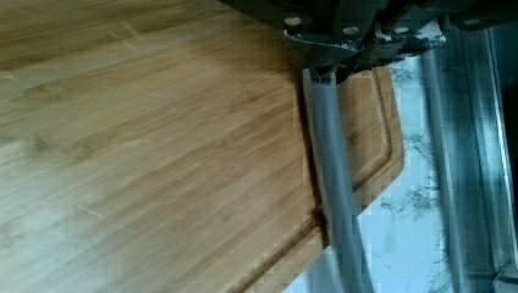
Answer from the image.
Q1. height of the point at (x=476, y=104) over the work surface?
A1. It's 0.034m up.

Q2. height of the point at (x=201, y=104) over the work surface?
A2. It's 0.018m up.

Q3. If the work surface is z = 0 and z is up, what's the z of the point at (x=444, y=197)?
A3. It's 0.000m up.

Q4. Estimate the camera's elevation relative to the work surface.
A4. It's 0.161m up.

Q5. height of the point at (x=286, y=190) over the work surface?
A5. Its height is 0.018m.

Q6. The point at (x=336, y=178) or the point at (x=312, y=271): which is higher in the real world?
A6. It's the point at (x=336, y=178).

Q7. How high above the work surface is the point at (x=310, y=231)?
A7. Its height is 0.018m.

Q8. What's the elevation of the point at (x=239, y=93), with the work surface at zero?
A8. Its height is 0.018m.

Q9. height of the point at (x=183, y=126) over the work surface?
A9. Its height is 0.018m.

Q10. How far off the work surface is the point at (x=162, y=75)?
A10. Its height is 0.017m.

